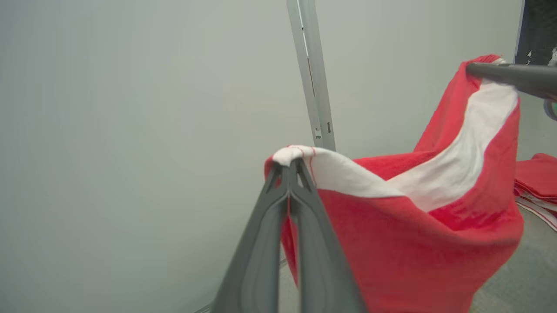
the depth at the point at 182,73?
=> 43.7 cm
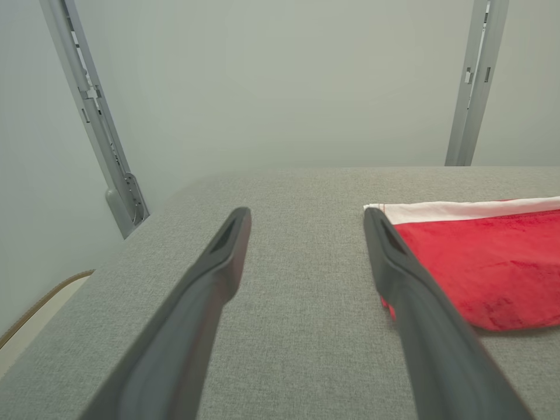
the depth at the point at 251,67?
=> 71.4 cm
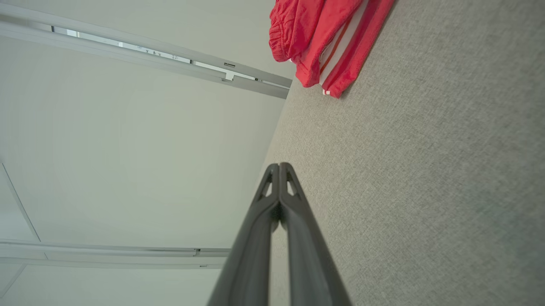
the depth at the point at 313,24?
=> 22.0 cm
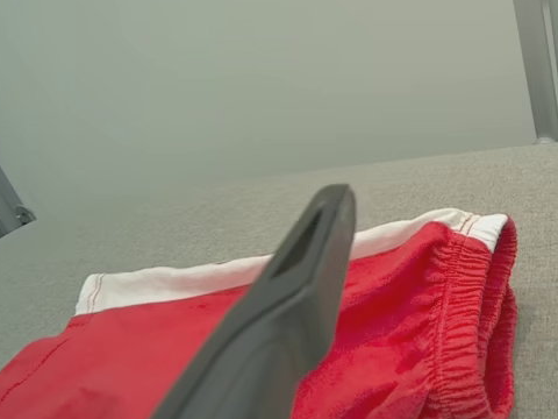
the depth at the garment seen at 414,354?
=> 24.1 cm
